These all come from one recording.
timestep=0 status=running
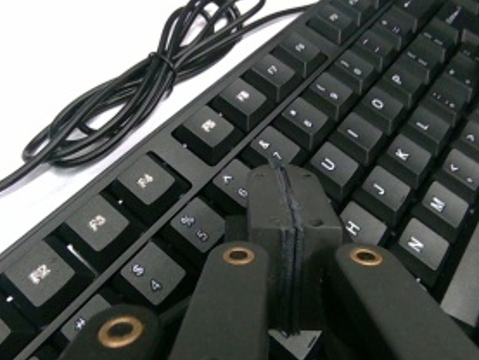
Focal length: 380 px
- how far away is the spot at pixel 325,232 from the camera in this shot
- 3.0 inches
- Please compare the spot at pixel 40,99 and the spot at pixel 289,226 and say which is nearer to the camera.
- The spot at pixel 289,226
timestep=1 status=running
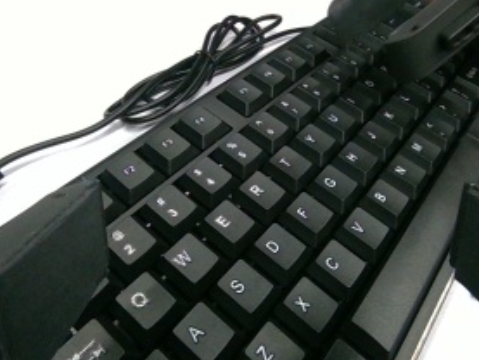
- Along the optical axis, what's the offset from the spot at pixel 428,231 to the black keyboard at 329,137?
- 0.8 inches
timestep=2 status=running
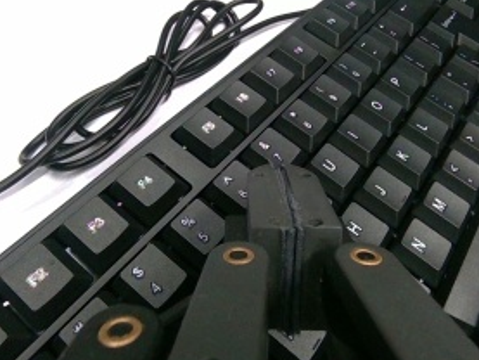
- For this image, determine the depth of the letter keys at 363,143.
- 5.4 inches
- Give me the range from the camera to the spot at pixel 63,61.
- 6.6 inches
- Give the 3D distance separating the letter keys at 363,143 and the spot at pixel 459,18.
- 4.3 inches
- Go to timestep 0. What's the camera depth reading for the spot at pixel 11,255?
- 4.1 inches
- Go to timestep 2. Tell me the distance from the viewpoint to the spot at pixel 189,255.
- 4.3 inches
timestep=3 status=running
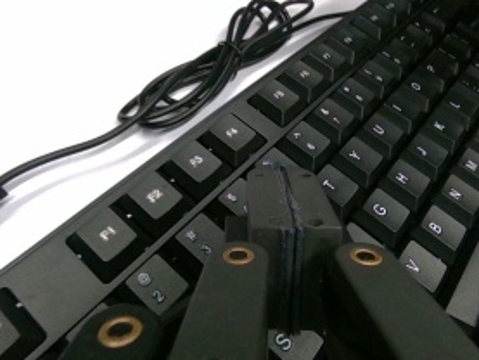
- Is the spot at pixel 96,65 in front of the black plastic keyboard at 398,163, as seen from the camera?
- Nope
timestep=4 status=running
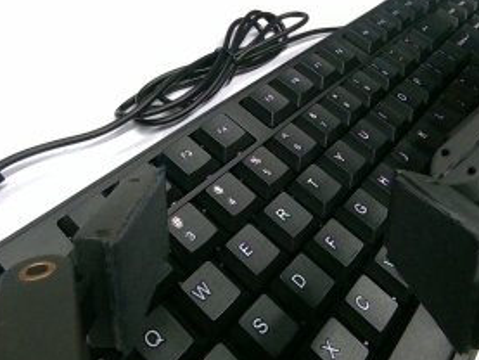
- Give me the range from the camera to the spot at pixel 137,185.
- 3.4 inches
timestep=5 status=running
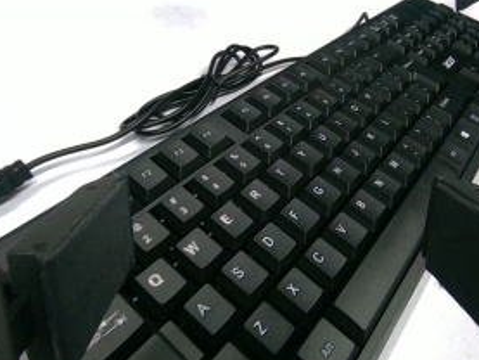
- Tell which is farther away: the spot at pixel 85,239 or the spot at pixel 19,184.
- The spot at pixel 19,184
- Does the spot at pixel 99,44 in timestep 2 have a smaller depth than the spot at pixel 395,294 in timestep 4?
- Nope
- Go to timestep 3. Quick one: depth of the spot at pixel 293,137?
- 5.6 inches
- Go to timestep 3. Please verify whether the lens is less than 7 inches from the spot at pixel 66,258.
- Yep
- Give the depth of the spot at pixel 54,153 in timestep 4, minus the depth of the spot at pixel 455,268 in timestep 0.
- 1.5 inches
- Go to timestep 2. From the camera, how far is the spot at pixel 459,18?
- 7.4 inches
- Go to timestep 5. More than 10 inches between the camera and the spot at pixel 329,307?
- Nope
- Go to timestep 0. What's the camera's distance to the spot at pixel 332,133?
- 5.4 inches
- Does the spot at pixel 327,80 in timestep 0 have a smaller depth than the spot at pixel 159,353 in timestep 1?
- Nope
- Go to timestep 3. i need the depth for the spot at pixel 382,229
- 5.1 inches
